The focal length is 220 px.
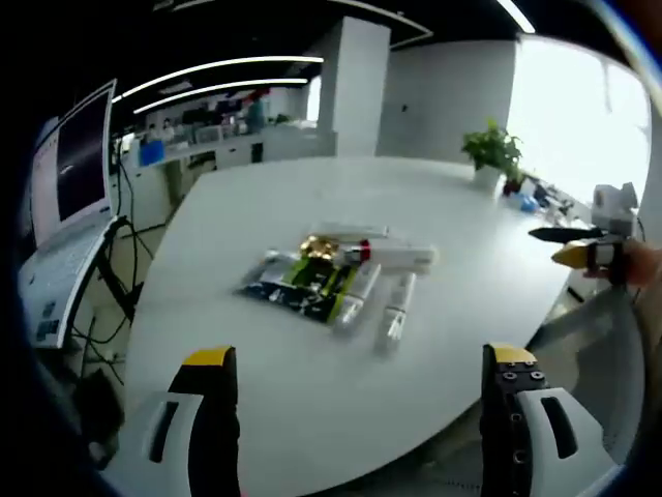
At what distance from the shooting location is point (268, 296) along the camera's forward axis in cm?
28.3

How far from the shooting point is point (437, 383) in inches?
7.80

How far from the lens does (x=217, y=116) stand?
3.33 meters

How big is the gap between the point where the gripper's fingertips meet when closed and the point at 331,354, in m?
0.12

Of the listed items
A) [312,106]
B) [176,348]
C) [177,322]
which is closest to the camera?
[176,348]

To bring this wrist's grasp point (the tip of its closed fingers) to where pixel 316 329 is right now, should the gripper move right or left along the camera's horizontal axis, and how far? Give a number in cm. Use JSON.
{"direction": "left", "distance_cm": 4.1}

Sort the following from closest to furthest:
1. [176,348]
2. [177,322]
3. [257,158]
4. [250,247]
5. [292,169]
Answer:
[176,348] < [177,322] < [250,247] < [292,169] < [257,158]

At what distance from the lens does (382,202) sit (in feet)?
1.95

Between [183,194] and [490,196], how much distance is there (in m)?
3.44

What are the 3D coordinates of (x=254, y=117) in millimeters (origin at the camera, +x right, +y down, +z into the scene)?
(-1750, -2485, 3113)

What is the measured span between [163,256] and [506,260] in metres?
0.74

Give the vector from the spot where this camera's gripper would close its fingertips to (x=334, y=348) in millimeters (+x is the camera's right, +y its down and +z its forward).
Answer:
(-17, 55, 109)

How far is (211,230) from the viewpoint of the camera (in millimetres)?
423

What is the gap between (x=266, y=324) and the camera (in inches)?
9.84

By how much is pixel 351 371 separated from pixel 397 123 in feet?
11.22

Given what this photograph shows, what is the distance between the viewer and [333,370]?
211 millimetres

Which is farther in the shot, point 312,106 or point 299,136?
point 312,106

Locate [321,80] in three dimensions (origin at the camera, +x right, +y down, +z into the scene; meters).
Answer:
(-0.412, -2.355, 2.244)

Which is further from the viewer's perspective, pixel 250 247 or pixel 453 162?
pixel 453 162

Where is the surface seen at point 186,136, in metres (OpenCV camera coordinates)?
(-3.179, -2.288, 2.848)

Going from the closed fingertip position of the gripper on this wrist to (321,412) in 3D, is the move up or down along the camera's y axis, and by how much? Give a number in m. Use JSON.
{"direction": "down", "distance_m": 0.101}

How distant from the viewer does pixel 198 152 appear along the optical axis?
1.71 metres

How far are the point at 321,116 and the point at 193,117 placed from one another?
128.71 inches

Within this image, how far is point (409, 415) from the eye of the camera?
0.17 meters

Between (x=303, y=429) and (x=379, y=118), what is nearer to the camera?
(x=303, y=429)

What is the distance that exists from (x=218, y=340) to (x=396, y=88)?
11.787 feet

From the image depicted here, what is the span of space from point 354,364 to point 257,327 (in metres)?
0.13
